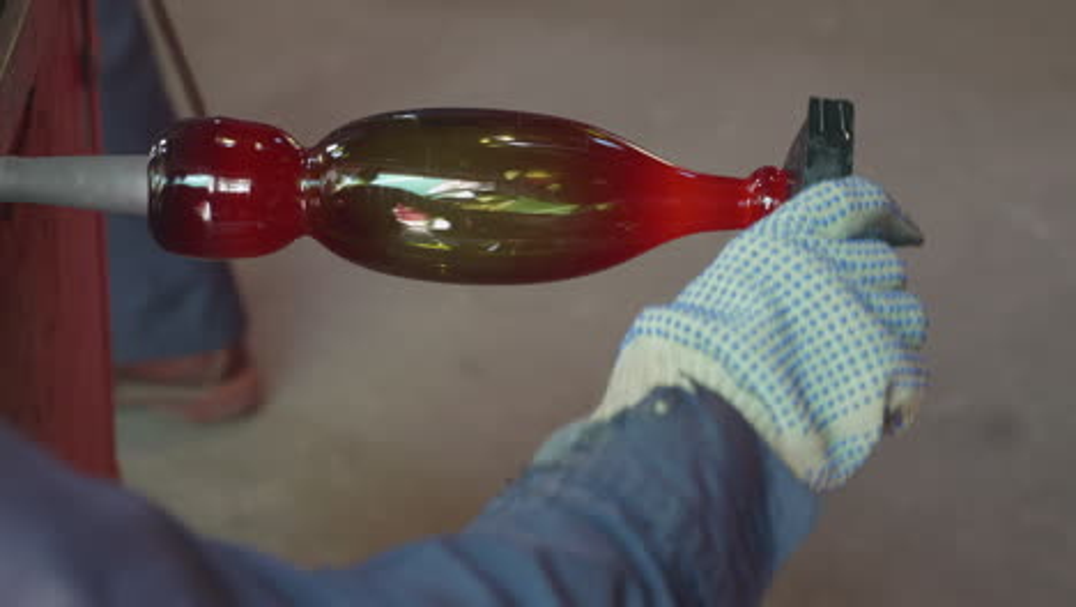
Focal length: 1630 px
The red glass vessel — how wide is it in reality in centimeters? Answer: 6.9
For this image, determine the depth of the blue dotted glove at 796,332. Report lengths in centimeters. Answer: 66.3
What width must the gripper clear to close on the blue dotted glove at 796,332 in centimeters? Answer: 10.4
How long is the red glass vessel in centimeters? Answer: 25.4
At what distance from the camera does the red glass vessel appear in centimeters? Answer: 64.9
